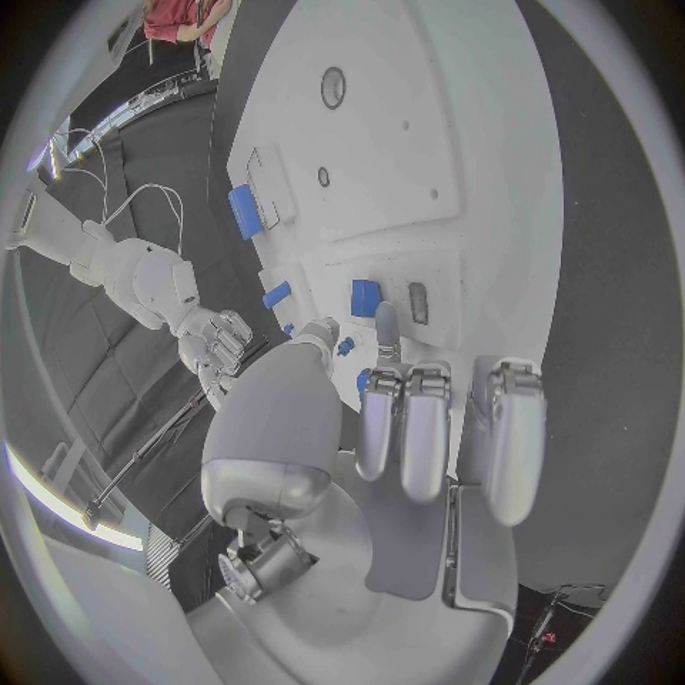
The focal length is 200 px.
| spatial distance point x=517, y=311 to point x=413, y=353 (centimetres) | 8.8 |
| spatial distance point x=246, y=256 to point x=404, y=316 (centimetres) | 42.8 |
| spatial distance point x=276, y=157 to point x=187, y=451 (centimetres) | 126.3 |
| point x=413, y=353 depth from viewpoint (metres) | 0.157 |
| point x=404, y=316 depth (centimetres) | 13.4 |
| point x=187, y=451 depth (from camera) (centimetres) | 82.8 |
